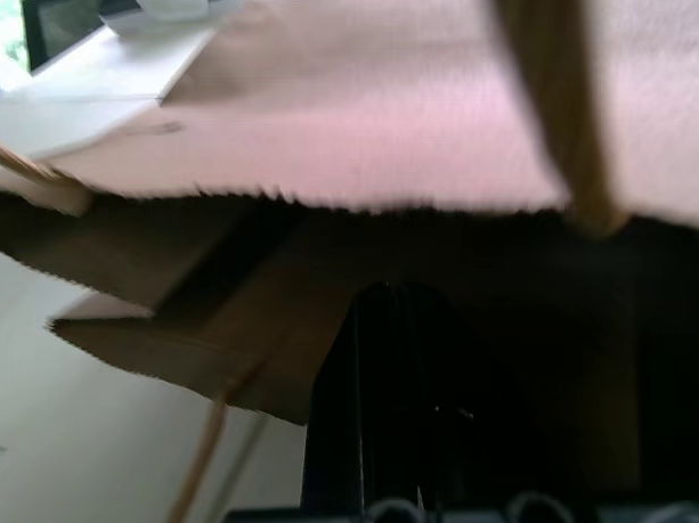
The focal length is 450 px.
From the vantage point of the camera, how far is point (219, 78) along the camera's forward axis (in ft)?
0.627

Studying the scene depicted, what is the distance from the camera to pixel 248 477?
10.9cm

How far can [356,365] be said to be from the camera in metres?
0.070

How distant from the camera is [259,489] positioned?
107 mm

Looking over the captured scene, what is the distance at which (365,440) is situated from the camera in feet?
0.197
